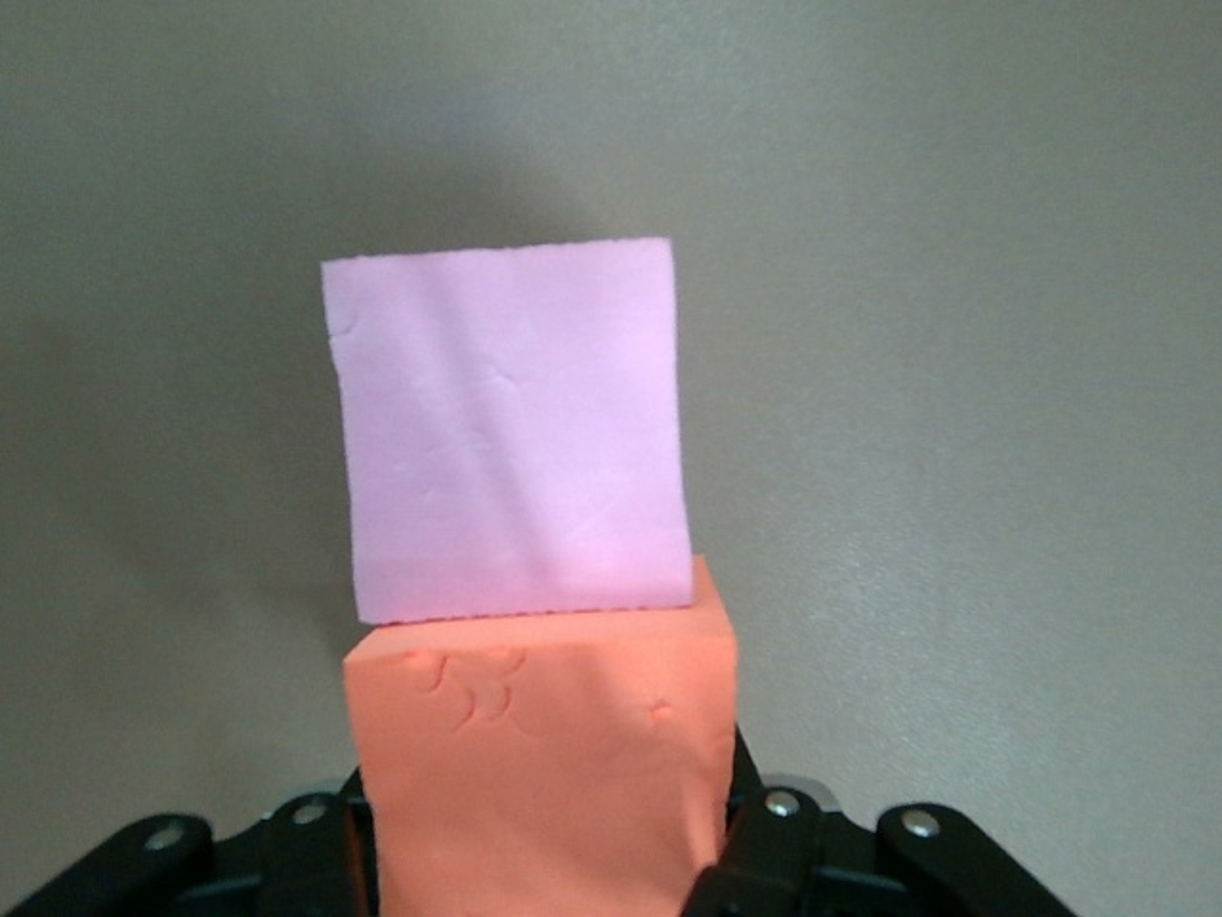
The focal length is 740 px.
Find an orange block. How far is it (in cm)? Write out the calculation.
Pixel: (545, 753)
Endpoints: (366, 789), (734, 729)
Size in pixels = sqrt((734 - 366)^2 + (789 - 729)^2) = 373 px
True size ≈ 5.4 cm
Distance = focal length * true size / size in pixels = 740 * 5.4 / 373 = 10.7 cm
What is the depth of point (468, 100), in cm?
17.5
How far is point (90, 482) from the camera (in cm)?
18.3
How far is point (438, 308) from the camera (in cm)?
11.0
